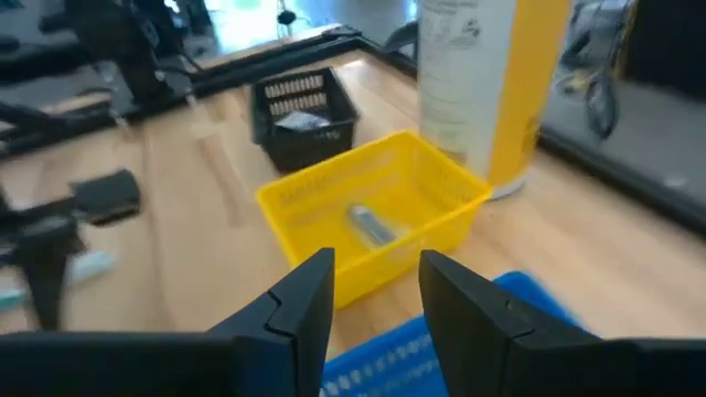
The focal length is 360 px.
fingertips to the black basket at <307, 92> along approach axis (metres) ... 0.409
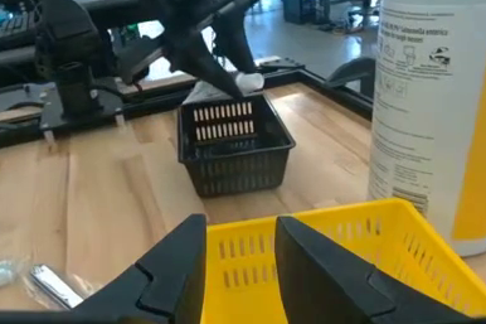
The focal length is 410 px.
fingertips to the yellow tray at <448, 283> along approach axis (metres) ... 0.100
